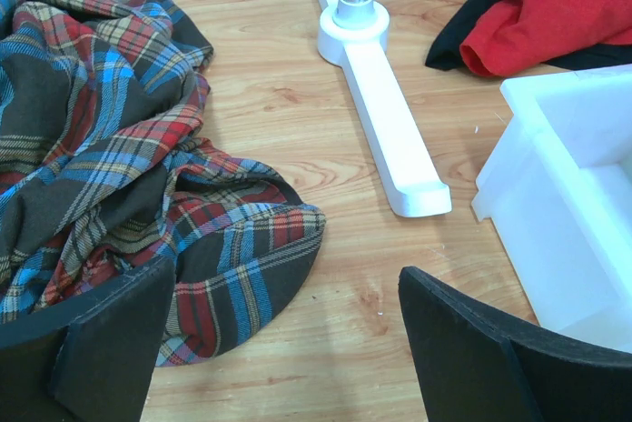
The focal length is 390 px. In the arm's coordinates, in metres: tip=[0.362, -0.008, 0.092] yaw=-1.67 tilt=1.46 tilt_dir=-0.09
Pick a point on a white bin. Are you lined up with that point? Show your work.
White bin: pixel (571, 197)
Spot straight below the gripper: (297, 335)
Offset right in the image ~ 0.118 m
Offset up in the image ~ 0.034 m
Image right, in the arm's axes = (cos(yaw), sin(yaw)) = (cos(-1.67), sin(-1.67)) = (-0.099, -0.995)
Image up, in the arm's axes = (-sin(yaw), cos(yaw)) = (0.995, -0.099)
Move = offset right * image right + offset up * image up = 0.118 * (-0.099, -0.995) + 0.034 * (0.995, -0.099) = (0.022, -0.121) m
New position = tip + move = (0.362, -0.008) + (0.022, -0.121) = (0.384, -0.129) m
Distance to move = sqrt(0.022**2 + (-0.121)**2) = 0.123 m
Lined up (within 0.02 m)? 0.123 >= 0.02, so no
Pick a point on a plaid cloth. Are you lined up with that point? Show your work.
Plaid cloth: pixel (64, 181)
Spot straight below the gripper: (297, 335)
Offset right in the image ~ -0.108 m
Offset up in the image ~ 0.050 m
Image right, in the arm's axes = (cos(yaw), sin(yaw)) = (cos(-1.67), sin(-1.67)) = (-0.099, -0.995)
Image up, in the arm's axes = (-sin(yaw), cos(yaw)) = (0.995, -0.099)
Move = offset right * image right + offset up * image up = -0.108 * (-0.099, -0.995) + 0.050 * (0.995, -0.099) = (0.060, 0.103) m
New position = tip + move = (0.362, -0.008) + (0.060, 0.103) = (0.422, 0.095) m
Distance to move = sqrt(0.060**2 + 0.103**2) = 0.119 m
Lined up (within 0.02 m)? 0.119 >= 0.02, so no
